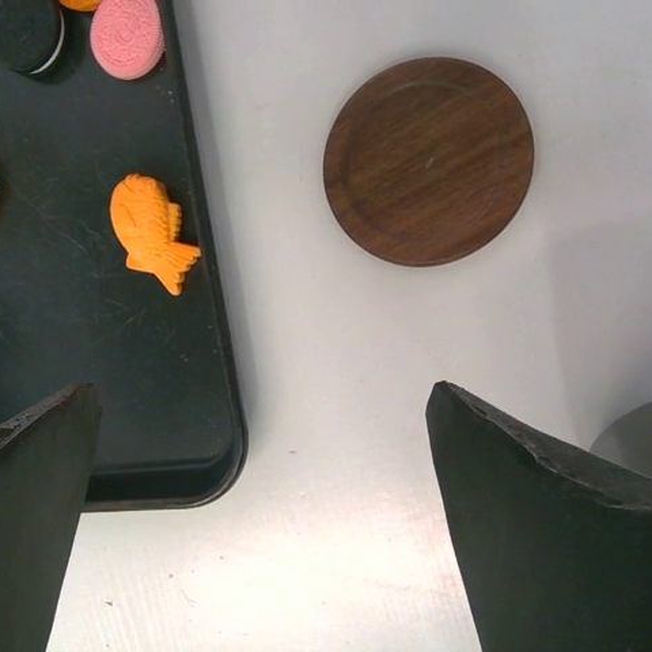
What's the round dark wooden coaster at (431, 136)'s width?
(A) 3.4 in
(B) 1.5 in
(C) 1.0 in
(D) 2.2 in
=> (A) 3.4 in
What's the depth of the round dark wooden coaster at (431, 136) in this frame?
(A) 31.3 in
(B) 14.5 in
(C) 9.8 in
(D) 21.3 in
=> (C) 9.8 in
For my depth test, please say which of the pink cookie at (127, 37) and the black tray at (14, 313) is the farther object.
(A) the pink cookie
(B) the black tray
=> (B) the black tray
